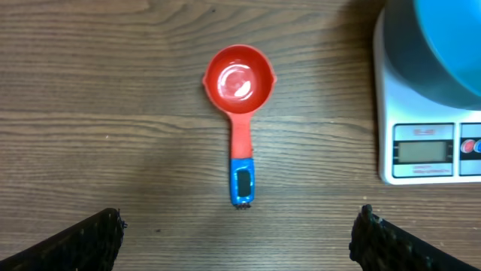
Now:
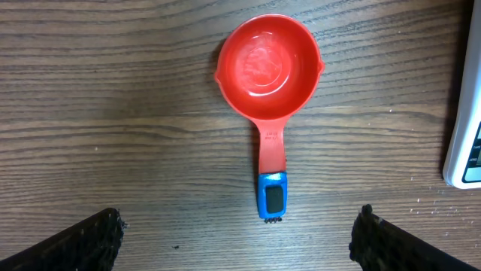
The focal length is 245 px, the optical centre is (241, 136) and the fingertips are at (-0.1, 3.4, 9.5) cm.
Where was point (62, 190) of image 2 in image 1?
[71, 170]
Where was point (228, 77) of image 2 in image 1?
[211, 82]
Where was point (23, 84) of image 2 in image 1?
[66, 86]
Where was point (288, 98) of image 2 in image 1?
[254, 102]
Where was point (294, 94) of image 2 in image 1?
[257, 97]
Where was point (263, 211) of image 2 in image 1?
[234, 195]
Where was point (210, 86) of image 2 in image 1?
[200, 96]
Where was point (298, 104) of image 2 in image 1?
[260, 103]
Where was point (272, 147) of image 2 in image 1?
[242, 136]
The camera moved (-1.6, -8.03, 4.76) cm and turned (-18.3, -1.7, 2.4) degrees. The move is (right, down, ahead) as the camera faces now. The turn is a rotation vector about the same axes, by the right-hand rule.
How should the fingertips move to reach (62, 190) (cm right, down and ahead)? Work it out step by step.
In image 1: (71, 170)
Lens distortion: small
Without the rotation = (71, 170) rotated by (18.3, 1.7, -2.4) degrees = (81, 98)
Disparity in y = 98 - 190 = -92 px
Pixels from centre = 98 - 136 = -38 px
Depth = (focal length * move down - pixels from centre * move ahead) / disparity = (245 * (-8.03) - (-38) * 4.76) / (-92) = (-1967.35 - (-180.88)) / (-92) = -1786.47 / (-92) = 19.4 cm
Right of the camera ~ -14.3 cm
Down from the camera ~ 4.4 cm
From the fingertips = (right, down, depth) - fingertips = (-14.3, 4.4, 19.4) - (-0.1, 3.4, 9.5) = (-14.2, 1.0, 9.9) cm
Between the fingers? no
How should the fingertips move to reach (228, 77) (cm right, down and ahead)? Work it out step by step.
In image 1: (211, 82)
Lens distortion: small
Without the rotation = (211, 82) rotated by (18.3, 1.7, -2.4) degrees = (211, -8)
Disparity in y = -8 - 77 = -85 px
Pixels from centre = -8 - 136 = -144 px
Depth = (focal length * move down - pixels from centre * move ahead) / disparity = (245 * (-8.03) - (-144) * 4.76) / (-85) = (-1967.35 - (-685.44)) / (-85) = -1281.91 / (-85) = 15.1 cm
Right of the camera = (x - centre x) * depth / focal length = (228 - 241) * 15.1 / 245 = -0.8 cm
Down from the camera = (y - centre y) * depth / focal length = (77 - 136) * 15.1 / 245 = -3.6 cm
From the fingertips = (right, down, depth) - fingertips = (-0.8, -3.6, 15.1) - (-0.1, 3.4, 9.5) = (-0.7, -7.0, 5.6) cm
Between the fingers? no
